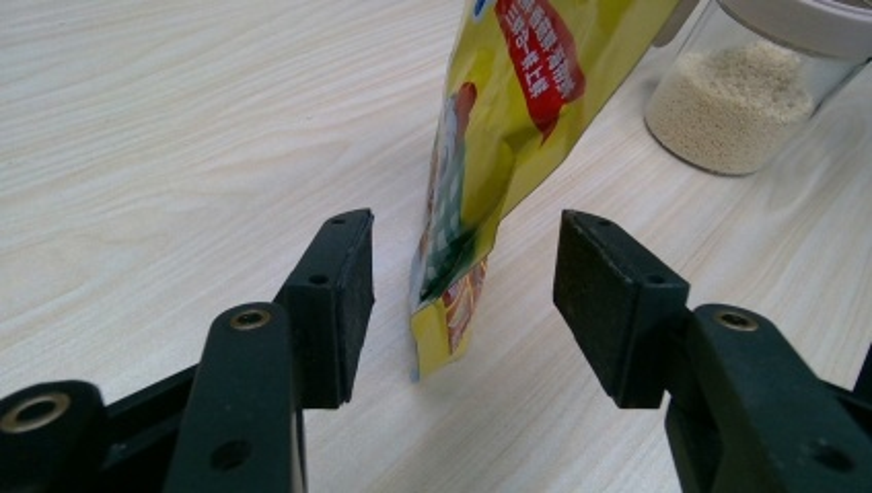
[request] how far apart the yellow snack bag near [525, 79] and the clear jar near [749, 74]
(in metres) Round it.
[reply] 0.21 m
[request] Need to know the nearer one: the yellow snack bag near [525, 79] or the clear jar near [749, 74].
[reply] the yellow snack bag
